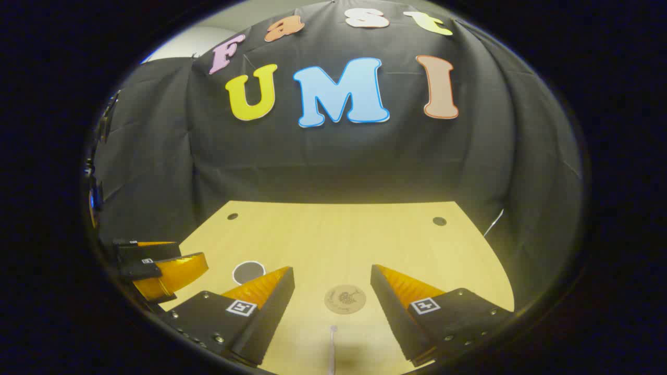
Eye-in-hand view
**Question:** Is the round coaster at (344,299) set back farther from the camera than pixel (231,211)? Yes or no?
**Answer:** No

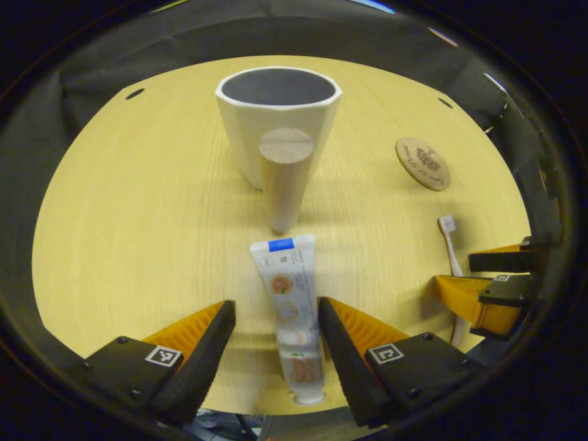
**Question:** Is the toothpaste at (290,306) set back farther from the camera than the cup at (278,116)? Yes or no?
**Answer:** Yes

